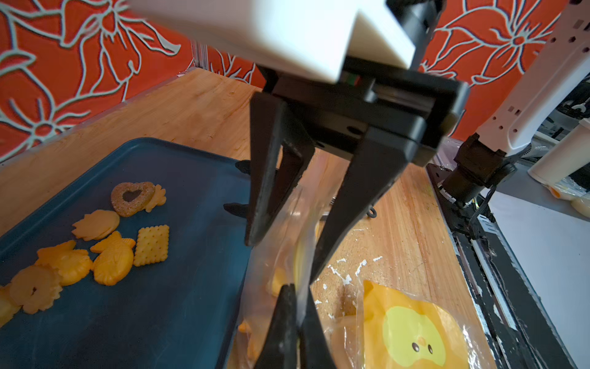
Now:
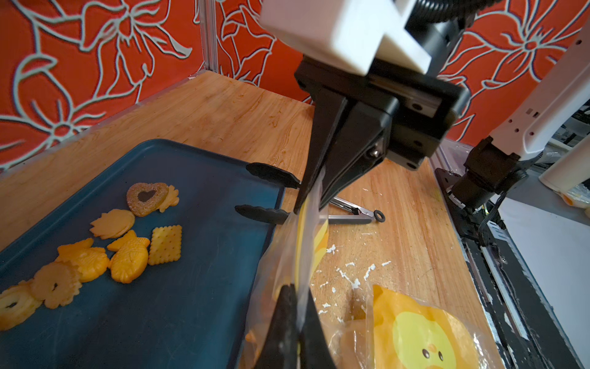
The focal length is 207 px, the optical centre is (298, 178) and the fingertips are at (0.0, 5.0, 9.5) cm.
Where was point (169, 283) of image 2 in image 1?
[155, 283]
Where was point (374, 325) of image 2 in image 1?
[364, 320]
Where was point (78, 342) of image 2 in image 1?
[58, 348]
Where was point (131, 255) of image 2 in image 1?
[115, 257]
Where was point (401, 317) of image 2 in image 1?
[391, 312]
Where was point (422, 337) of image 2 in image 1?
[411, 331]
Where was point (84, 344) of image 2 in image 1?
[65, 349]
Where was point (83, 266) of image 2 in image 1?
[63, 269]
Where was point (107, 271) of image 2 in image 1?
[90, 274]
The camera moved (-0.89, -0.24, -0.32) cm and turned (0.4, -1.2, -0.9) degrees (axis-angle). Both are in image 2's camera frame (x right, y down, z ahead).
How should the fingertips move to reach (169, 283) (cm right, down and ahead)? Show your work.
In image 1: (155, 283)
Lens distortion: small
Without the rotation = (155, 283) rotated by (-0.4, 1.2, 0.9) degrees = (159, 281)
Parallax in x = 159 - 169 = -10 px
Pixels from centre = 159 - 298 = -139 px
Depth = (focal length · move right - pixels from centre · move ahead) / parallax = (207 · (-0.89) - (-139) · (-0.32)) / (-10) = (-184.23 - 44.48) / (-10) = -228.71 / (-10) = 22.9 cm
Right of the camera ≈ -14.4 cm
Down from the camera ≈ 10.8 cm
From the fingertips = (right, down, depth) - fingertips = (-14.4, 10.8, 22.9) - (0.0, 5.0, 9.5) = (-14.4, 5.8, 13.4) cm
If I closed now, would that point be between the fingertips? no
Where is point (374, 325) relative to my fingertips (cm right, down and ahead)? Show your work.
In image 1: (364, 320)
Lens distortion: small
Without the rotation = (364, 320) rotated by (-0.4, 1.2, 0.9) degrees = (367, 324)
Parallax in x = 367 - 374 = -7 px, too small to triangulate
Depth ≈ 22.5 cm
Right of the camera ≈ 8.2 cm
Down from the camera ≈ 15.0 cm
From the fingertips = (right, down, depth) - fingertips = (8.2, 15.0, 22.5) - (0.0, 5.0, 9.5) = (8.2, 10.0, 13.0) cm
If I closed now, would that point be between the fingertips? no
